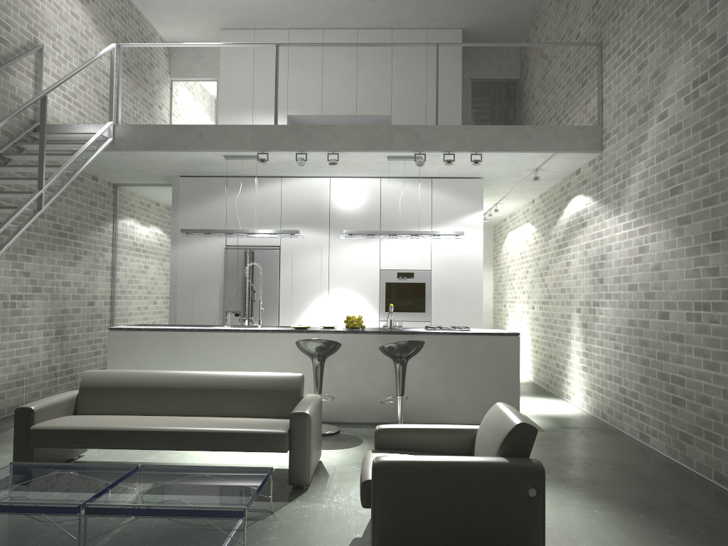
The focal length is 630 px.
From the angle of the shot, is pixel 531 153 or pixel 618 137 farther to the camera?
pixel 531 153

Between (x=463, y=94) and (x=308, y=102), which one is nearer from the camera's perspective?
(x=308, y=102)

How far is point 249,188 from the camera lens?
872 cm

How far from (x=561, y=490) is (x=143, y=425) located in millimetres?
2946

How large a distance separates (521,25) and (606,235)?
17.6 feet

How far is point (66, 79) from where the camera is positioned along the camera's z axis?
6.20 metres

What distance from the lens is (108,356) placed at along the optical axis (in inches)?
267

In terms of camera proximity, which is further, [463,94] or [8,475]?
[463,94]

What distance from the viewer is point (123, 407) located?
499 cm

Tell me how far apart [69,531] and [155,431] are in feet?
2.95

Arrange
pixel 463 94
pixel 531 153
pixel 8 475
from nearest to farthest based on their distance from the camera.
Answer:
pixel 8 475 → pixel 531 153 → pixel 463 94

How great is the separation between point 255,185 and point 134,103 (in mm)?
3031

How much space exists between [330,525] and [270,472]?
1.63ft

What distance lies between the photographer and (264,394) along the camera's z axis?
498 centimetres

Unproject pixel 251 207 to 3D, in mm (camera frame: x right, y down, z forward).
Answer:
(-1556, -898, 8708)

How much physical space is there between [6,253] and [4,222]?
5.71 feet

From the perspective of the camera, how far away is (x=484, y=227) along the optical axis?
46.8 feet

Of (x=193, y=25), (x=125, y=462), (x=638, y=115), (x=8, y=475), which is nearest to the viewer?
(x=8, y=475)

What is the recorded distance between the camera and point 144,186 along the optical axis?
9432 mm

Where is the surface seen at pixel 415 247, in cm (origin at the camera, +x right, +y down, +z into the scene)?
(70, -35, 861)

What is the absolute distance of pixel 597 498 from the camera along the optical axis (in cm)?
423

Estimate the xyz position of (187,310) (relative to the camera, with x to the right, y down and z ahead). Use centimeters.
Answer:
(-243, 51, 868)

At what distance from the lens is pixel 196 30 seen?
1111 cm
